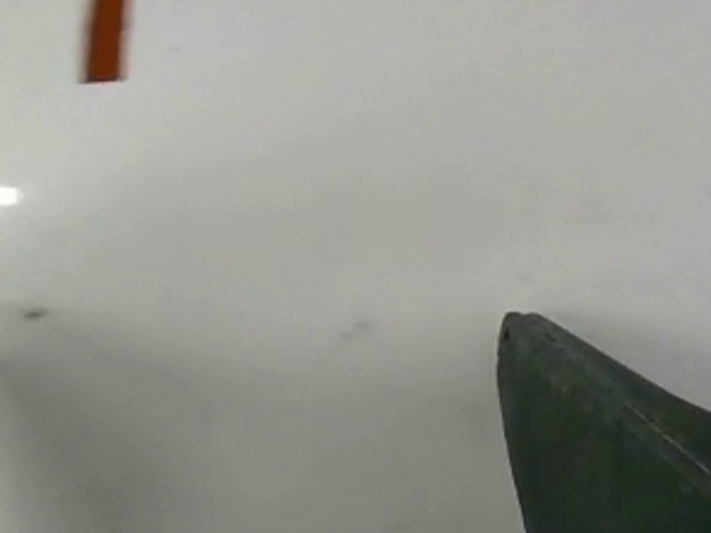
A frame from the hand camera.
**Question:** Let me know the depth of pixel (524,224). [centimetres] Digits only.
**Answer:** 16.1

**Question:** Could you figure out which of pixel (498,440) and pixel (553,469) is farther away?
**Answer:** pixel (498,440)

**Question:** Is the camera more than 30 cm away from pixel (270,418)? (Y/N)
**Answer:** N.

